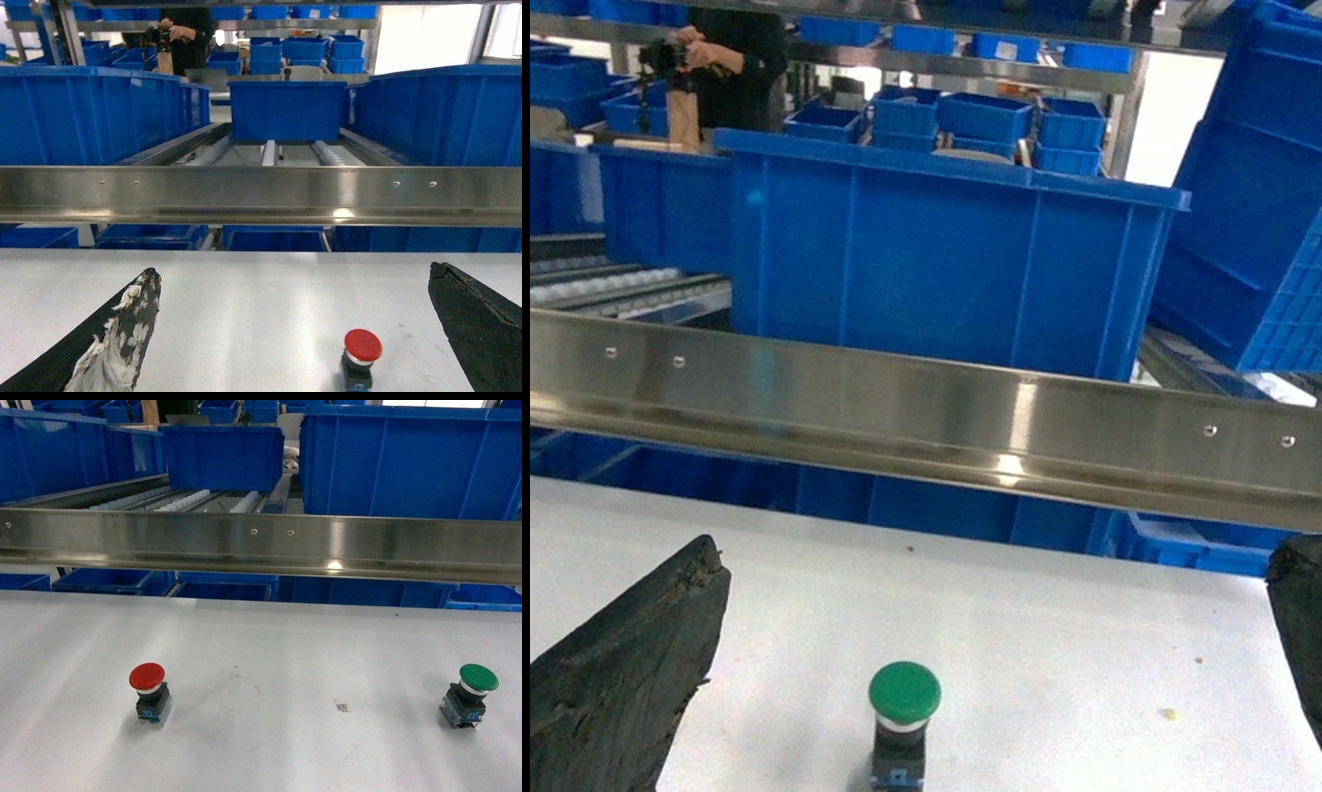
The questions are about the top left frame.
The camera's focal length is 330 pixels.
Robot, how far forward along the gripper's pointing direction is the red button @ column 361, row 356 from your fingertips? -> 13.0 centimeters
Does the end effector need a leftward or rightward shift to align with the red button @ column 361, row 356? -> right
